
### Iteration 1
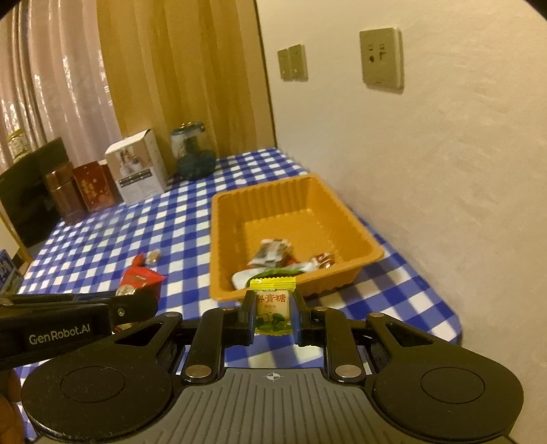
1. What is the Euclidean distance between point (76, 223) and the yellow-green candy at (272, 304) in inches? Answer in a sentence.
The distance is about 32.5 in.
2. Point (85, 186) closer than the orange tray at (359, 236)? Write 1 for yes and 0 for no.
0
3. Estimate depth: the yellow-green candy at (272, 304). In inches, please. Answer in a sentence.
I'd estimate 5.4 in.

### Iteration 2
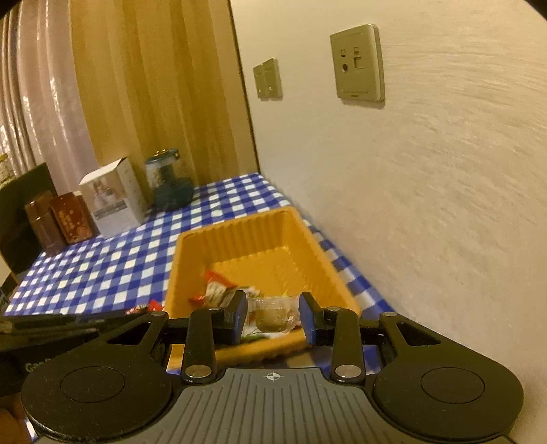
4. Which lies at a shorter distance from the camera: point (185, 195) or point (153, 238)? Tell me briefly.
Should be point (153, 238).
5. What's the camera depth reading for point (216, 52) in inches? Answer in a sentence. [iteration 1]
I'd estimate 24.8 in.
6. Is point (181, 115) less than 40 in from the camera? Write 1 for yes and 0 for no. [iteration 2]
1
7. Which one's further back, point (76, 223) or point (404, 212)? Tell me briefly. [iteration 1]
Point (76, 223).
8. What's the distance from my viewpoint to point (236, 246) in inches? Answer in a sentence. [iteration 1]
That's 17.4 in.
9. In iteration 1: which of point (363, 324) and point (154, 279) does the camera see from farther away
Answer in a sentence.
My answer is point (154, 279).
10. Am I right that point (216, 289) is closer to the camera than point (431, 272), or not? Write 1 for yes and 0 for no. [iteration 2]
0
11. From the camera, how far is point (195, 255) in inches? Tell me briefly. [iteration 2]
About 17.2 in.
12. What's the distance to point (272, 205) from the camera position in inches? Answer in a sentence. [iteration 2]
It's 24.0 in away.
